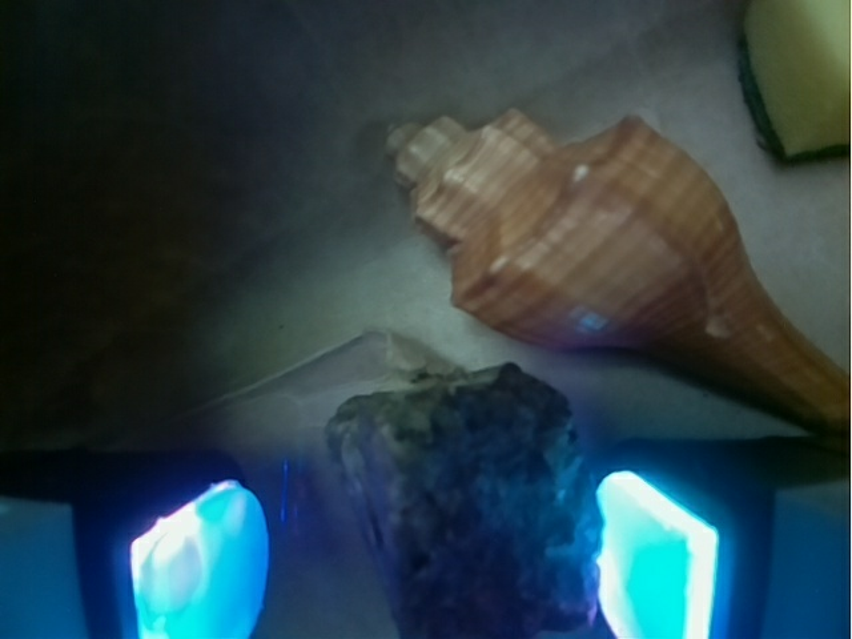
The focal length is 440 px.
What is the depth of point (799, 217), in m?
0.062
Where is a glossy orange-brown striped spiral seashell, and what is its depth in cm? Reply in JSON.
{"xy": [598, 266], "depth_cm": 4.7}
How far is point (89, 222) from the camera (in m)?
0.061
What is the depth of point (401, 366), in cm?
7.3
